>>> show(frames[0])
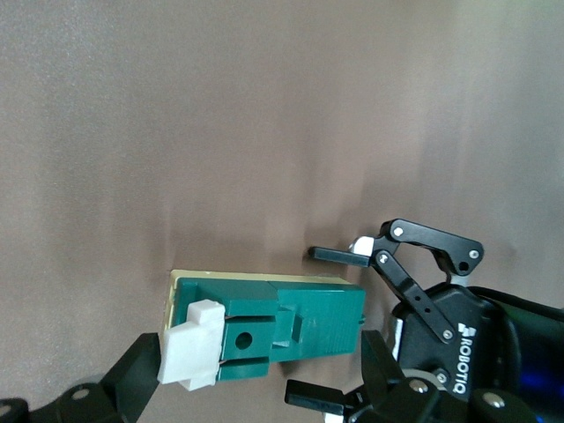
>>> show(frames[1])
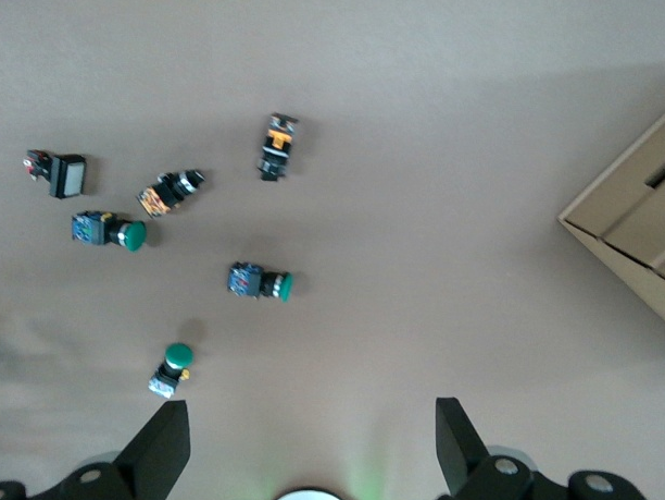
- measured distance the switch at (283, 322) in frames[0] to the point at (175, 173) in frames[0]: 0.103 m
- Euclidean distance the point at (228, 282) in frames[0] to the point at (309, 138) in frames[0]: 0.107 m
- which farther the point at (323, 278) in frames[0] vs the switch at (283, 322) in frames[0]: The point at (323, 278) in frames[0]
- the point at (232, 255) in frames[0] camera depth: 0.210 m
